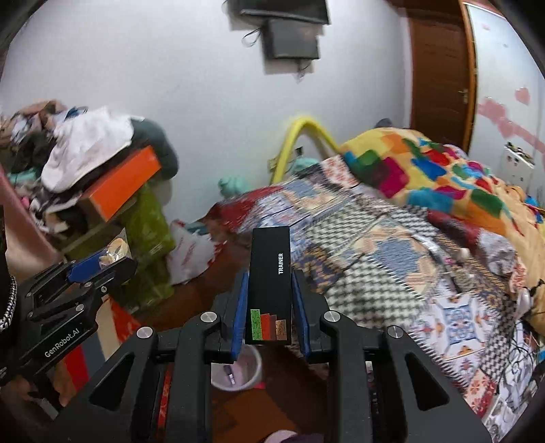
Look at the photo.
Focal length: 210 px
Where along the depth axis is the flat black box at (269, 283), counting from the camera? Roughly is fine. 11cm.
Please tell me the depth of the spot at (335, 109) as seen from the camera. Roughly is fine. 147cm.
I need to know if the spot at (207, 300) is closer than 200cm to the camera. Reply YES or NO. YES.
